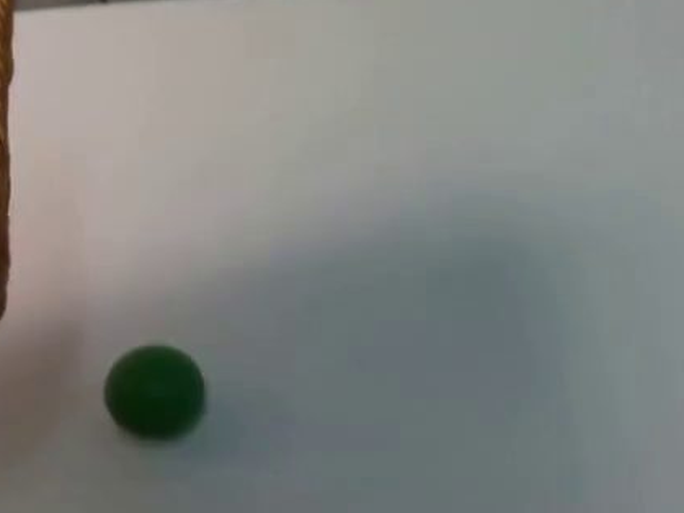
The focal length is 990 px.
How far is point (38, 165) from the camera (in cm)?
61.1
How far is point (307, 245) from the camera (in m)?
0.55
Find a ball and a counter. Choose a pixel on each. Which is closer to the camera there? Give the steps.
Ball: at (152, 389), depth ≈ 45.0 cm
Counter: at (583, 234), depth ≈ 53.0 cm
Comparison: 45.0 < 53.0
Closer: ball
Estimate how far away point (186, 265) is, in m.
0.54
